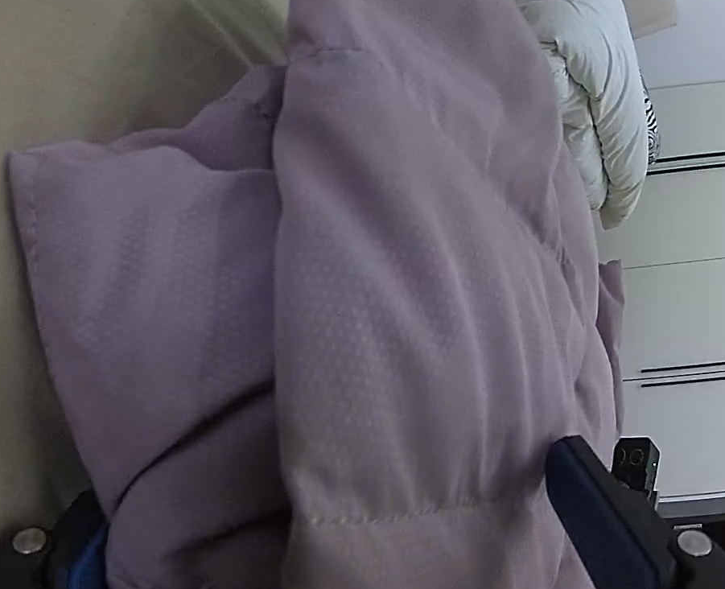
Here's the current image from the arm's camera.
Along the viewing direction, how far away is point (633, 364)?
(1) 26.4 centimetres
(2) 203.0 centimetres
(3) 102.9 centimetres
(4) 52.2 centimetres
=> (2)
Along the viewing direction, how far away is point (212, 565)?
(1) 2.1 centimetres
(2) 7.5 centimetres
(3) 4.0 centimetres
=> (2)
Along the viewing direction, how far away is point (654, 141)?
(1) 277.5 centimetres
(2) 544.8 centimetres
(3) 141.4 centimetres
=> (3)
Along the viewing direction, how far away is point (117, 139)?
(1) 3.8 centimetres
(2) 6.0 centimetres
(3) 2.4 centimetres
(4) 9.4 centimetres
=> (4)
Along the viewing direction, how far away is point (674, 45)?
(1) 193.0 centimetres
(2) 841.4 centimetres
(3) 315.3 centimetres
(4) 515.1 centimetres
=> (1)
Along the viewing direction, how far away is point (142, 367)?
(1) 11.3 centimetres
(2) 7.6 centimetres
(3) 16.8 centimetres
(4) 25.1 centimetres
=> (2)
